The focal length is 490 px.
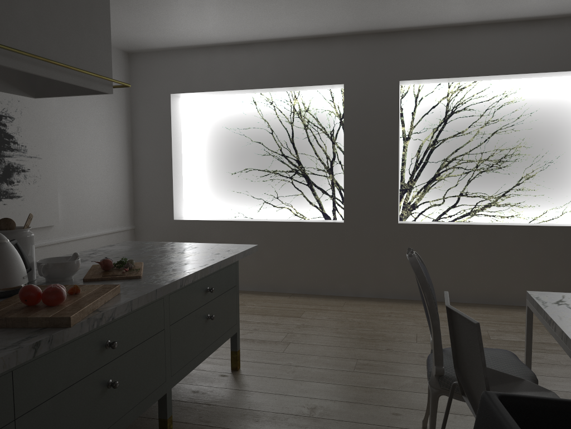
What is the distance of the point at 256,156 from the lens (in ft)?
17.0

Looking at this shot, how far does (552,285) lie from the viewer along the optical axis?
4.16 m

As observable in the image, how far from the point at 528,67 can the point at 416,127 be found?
107cm

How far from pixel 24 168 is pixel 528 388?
11.6 ft

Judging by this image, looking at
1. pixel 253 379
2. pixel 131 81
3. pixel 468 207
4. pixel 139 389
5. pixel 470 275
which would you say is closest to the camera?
pixel 139 389

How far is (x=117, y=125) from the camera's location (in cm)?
485

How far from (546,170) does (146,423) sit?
3.96 m

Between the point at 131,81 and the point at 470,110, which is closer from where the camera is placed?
the point at 470,110

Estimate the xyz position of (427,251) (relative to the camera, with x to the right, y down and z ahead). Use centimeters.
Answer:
(127, 33, 441)

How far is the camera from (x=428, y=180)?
15.6ft

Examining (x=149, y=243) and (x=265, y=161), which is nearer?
(x=149, y=243)

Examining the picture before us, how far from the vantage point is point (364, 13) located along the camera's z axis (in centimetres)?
385

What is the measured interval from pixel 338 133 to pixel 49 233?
109 inches

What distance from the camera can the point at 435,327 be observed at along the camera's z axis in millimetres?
1838

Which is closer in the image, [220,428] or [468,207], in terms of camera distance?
[220,428]

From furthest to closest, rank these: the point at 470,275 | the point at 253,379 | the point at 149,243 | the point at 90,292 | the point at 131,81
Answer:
1. the point at 131,81
2. the point at 470,275
3. the point at 149,243
4. the point at 253,379
5. the point at 90,292

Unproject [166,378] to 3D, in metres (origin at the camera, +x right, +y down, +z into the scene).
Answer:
(-0.49, 0.68, 2.05)

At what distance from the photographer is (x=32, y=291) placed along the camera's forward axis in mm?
1435

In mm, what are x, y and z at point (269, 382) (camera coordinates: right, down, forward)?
(-90, 918, 2701)

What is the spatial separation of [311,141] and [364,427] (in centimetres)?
327

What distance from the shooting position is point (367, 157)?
4480 mm

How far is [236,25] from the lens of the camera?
4.12 metres

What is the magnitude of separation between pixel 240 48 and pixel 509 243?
9.87 ft
